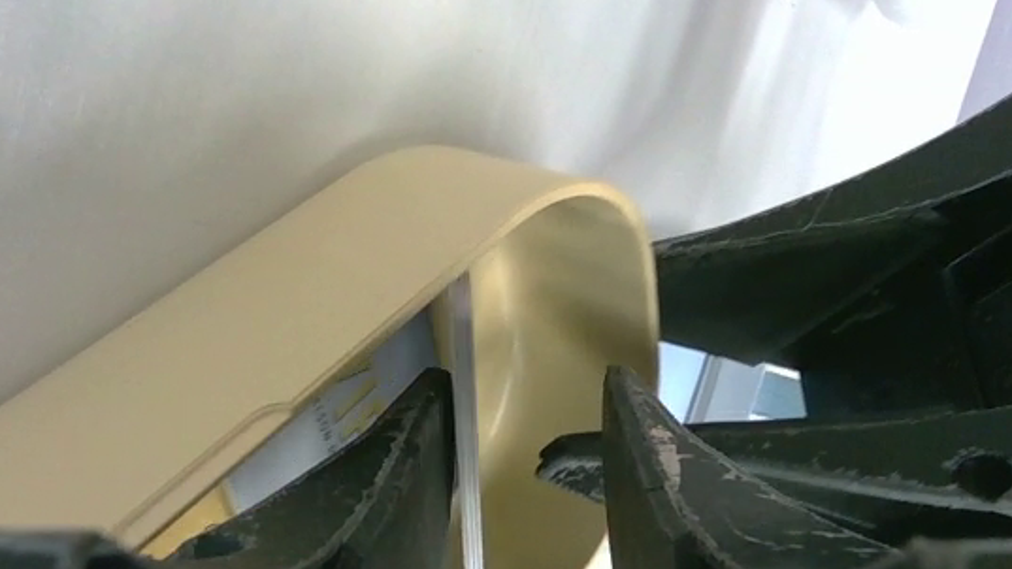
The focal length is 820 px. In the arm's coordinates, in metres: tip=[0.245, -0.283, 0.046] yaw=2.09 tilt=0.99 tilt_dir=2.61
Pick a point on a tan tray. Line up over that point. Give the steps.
Tan tray: at (104, 453)
Going straight down, the gripper lands at: (396, 333)
Offset right in the picture ≈ -0.067 m
Offset up in the picture ≈ 0.018 m (measured parallel to the ground, though from here the point appears below the landing spot)
Picture right, in the arm's axes = (cos(yaw), sin(yaw)) = (cos(2.09), sin(2.09)) = (-0.496, 0.868)
Picture up, in the arm's axes = (-sin(yaw), cos(yaw)) = (-0.868, -0.496)
Move = offset right × picture right + offset up × picture up = -0.067 × (-0.496, 0.868) + 0.018 × (-0.868, -0.496) = (0.018, -0.067) m
New position = tip + move = (0.245, -0.283) + (0.018, -0.067) = (0.263, -0.350) m
Length of the move = √(0.018² + (-0.067)²) = 0.069 m
Lined up already (within 0.02 m)? 0.069 ≥ 0.02, so no
